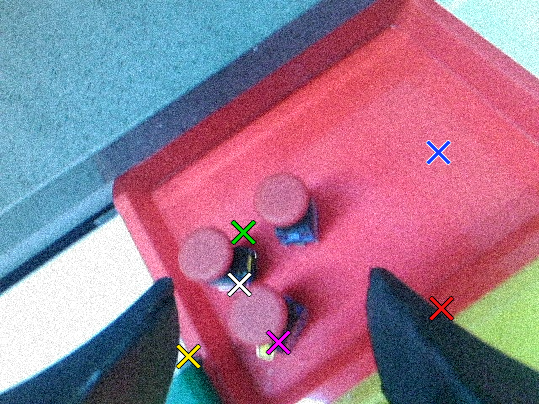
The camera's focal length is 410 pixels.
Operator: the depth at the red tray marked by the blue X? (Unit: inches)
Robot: about 13.4 inches
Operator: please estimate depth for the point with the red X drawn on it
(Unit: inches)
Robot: about 10.7 inches
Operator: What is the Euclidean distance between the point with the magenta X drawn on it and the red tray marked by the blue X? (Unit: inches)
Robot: about 7.8 inches
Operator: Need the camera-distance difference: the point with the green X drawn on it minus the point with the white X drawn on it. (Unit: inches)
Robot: about 1.9 inches
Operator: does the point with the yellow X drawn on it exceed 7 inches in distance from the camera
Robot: yes
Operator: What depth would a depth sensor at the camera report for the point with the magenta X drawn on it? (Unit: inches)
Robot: about 11.1 inches
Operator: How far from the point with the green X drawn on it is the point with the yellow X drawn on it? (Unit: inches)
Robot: about 4.2 inches
